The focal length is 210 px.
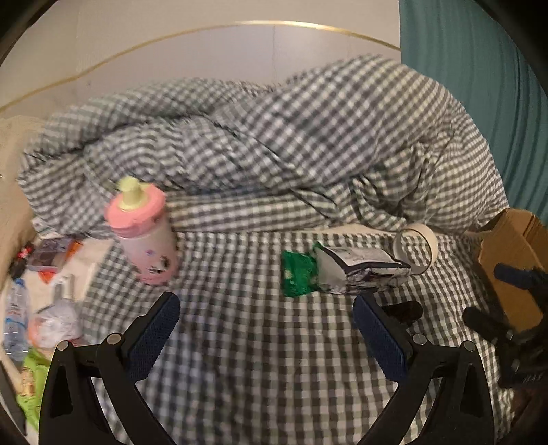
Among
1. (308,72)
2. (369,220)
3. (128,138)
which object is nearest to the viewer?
(308,72)

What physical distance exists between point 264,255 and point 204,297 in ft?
0.371

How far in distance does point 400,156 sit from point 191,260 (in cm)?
39.5

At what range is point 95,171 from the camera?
0.295 m

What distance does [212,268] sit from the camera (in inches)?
12.42

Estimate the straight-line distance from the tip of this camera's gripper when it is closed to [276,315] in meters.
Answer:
0.140

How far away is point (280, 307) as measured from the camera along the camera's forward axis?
0.261 m

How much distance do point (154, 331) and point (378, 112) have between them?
35.1 centimetres

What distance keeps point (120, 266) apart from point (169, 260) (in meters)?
0.109

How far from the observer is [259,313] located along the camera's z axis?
0.254 meters

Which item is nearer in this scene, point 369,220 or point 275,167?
point 275,167

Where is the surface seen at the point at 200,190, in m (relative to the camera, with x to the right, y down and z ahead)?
(-0.104, -0.070, 0.321)

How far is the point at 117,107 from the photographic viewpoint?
0.251 m

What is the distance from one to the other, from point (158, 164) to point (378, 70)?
0.380 m

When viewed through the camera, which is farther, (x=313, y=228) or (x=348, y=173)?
(x=313, y=228)

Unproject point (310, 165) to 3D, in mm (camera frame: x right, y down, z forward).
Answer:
(67, -103, 298)

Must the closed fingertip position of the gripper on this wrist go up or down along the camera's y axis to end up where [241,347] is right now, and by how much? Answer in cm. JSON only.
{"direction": "down", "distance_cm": 9.4}

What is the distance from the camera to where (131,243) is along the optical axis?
22.6 cm

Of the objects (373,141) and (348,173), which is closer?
(373,141)

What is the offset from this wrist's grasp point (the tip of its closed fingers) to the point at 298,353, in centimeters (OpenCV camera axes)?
(3.7, 10.1, 8.2)

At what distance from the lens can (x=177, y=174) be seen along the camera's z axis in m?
0.298

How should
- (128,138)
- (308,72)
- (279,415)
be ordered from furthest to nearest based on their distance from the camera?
(128,138)
(308,72)
(279,415)

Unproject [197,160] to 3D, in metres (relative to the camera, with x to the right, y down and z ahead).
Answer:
(-0.099, -0.108, 0.284)

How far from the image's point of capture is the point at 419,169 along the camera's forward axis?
0.279 m

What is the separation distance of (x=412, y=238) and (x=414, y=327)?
0.629 feet

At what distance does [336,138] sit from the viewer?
0.902 ft

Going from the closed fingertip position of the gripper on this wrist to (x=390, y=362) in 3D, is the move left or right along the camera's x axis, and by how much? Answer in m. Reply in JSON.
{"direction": "right", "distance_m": 0.052}
